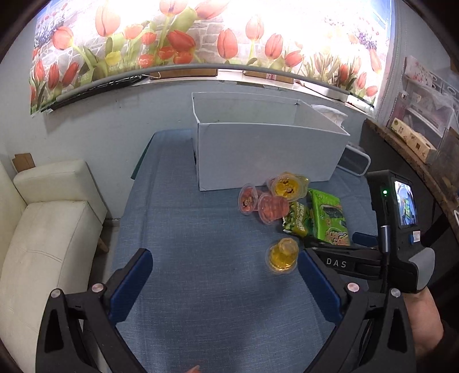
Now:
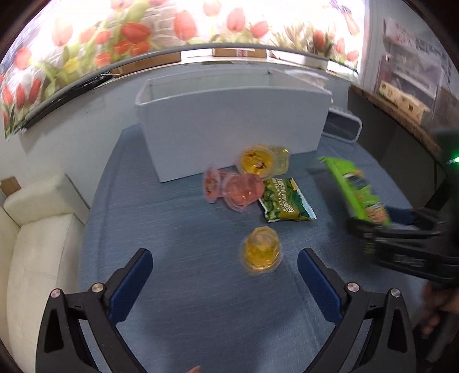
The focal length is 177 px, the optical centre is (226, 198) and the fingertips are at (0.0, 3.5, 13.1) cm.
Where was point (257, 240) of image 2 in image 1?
[282, 248]
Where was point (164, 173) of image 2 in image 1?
[206, 184]
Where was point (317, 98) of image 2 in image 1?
[337, 139]
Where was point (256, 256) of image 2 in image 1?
[279, 260]
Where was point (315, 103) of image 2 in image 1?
[335, 143]
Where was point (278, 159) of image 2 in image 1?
[302, 186]
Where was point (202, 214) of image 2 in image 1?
[237, 223]
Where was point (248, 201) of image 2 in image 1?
[274, 217]
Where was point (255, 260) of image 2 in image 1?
[278, 262]
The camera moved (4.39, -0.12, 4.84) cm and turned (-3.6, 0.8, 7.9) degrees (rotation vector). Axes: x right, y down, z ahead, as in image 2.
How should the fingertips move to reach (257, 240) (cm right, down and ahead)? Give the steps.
In image 1: (282, 248)
Lens distortion: too large to triangulate
Estimated depth ≈ 15.7 cm
Right of the camera = (x − centre x) × depth / focal length = (257 − 226) × 15.7 / 177 = 2.7 cm
Down from the camera = (y − centre y) × depth / focal length = (240 − 198) × 15.7 / 177 = 3.7 cm
Offset = (right, down, depth) − fingertips = (2.7, 3.7, 15.7) − (0.0, 3.5, 13.1) = (2.7, 0.2, 2.6) cm
Between the fingers? no
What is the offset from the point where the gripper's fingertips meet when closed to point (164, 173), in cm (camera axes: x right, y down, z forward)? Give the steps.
In image 1: (206, 184)
Lens distortion: small
With the camera's turn undone = (206, 184) rotated by (3.6, -0.8, -7.9) degrees = (201, 176)
Disparity in x = 201 − 164 = 37 px
Pixels from centre = 201 − 226 = -25 px
Depth = (focal length × move right − pixels from centre × move ahead) / disparity = (177 × 4.39 − (-25) × 4.84) / 37 = (777.03 − (-121)) / 37 = 898.03 / 37 = 24.3 cm
Right of the camera ≈ -9.0 cm
Down from the camera ≈ -3.7 cm
Offset = (right, down, depth) − fingertips = (-9.0, -3.7, 24.3) − (0.0, 3.5, 13.1) = (-9.0, -7.2, 11.2) cm
Between the fingers? no
